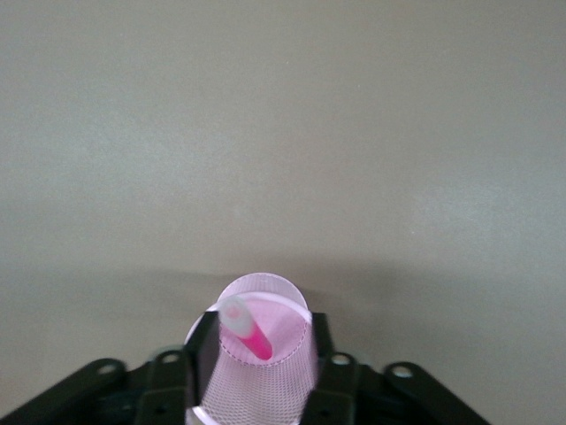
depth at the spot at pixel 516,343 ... 306 mm
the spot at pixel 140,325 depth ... 292 mm
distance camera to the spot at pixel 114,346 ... 291 mm
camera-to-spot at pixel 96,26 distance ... 292 mm
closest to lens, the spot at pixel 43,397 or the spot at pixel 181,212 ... the spot at pixel 43,397
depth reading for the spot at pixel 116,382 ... 106 mm
